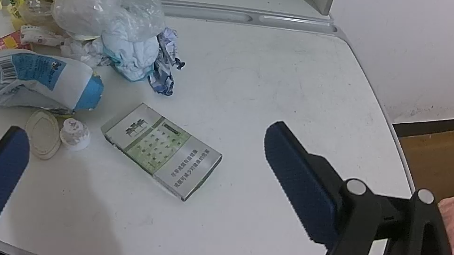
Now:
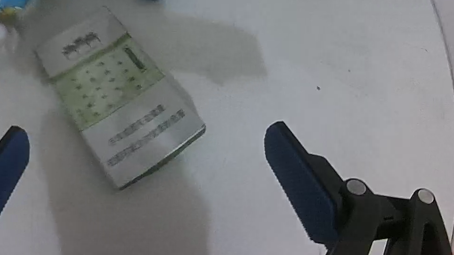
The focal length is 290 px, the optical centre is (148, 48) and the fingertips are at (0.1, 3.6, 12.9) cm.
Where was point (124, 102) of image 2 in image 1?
[173, 153]
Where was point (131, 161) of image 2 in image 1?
[188, 181]
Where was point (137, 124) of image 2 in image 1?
[184, 162]
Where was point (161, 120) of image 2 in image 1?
[197, 157]
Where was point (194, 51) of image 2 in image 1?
[201, 120]
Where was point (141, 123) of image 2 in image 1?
[186, 161]
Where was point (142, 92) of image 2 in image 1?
[181, 145]
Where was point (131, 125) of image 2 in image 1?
[181, 163]
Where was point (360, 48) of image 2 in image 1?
[304, 95]
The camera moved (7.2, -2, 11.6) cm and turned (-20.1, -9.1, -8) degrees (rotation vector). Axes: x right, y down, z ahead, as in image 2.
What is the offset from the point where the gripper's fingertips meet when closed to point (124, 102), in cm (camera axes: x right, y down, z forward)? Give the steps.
In image 1: (173, 153)
Lens distortion: small
Corrected for the turn = (173, 153) rotated by (20.1, 9.1, 8) degrees = (210, 54)
Parallax in x = 210 - 124 = 86 px
Pixels from centre = 210 - 148 = 62 px
Depth = (focal length * move right - pixels from centre * move ahead) / parallax = (290 * 7.2 - 62 * 11.6) / 86 = (2088 - 719.2) / 86 = 1368.8 / 86 = 15.9 cm
Right of the camera = (x - centre x) * depth / focal length = (124 - 148) * 15.9 / 290 = -1.3 cm
Down from the camera = (y - centre y) * depth / focal length = (102 - 48) * 15.9 / 290 = 3.0 cm
From the fingertips = (right, down, depth) - fingertips = (-1.3, 3.0, 15.9) - (0.1, 3.6, 12.9) = (-1.4, -0.6, 3.0) cm
Between the fingers? no
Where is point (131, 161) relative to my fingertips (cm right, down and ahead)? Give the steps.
In image 1: (188, 181)
Lens distortion: significant, but it mostly cancels in the depth
Corrected for the turn = (188, 181) rotated by (20.1, 9.1, 8) degrees = (219, 80)
Parallax in x = 219 - 131 = 88 px
Pixels from centre = 219 - 148 = 71 px
Depth = (focal length * move right - pixels from centre * move ahead) / parallax = (290 * 7.2 - 71 * 11.6) / 88 = (2088 - 823.6) / 88 = 1264.4 / 88 = 14.4 cm
Right of the camera: about -0.9 cm
Down from the camera: about 6.0 cm
From the fingertips = (right, down, depth) - fingertips = (-0.9, 6.0, 14.4) - (0.1, 3.6, 12.9) = (-1.0, 2.4, 1.5) cm
Between the fingers? no
